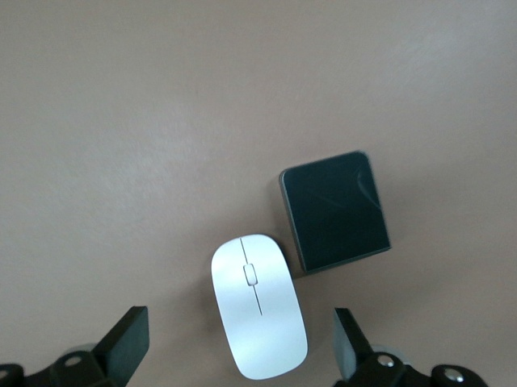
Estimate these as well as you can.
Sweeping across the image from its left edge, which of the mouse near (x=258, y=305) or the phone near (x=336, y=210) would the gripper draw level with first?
The mouse

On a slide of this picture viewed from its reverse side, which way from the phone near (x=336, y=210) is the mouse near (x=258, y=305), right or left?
Right

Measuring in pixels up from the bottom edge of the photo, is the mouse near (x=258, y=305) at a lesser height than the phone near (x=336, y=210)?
Yes

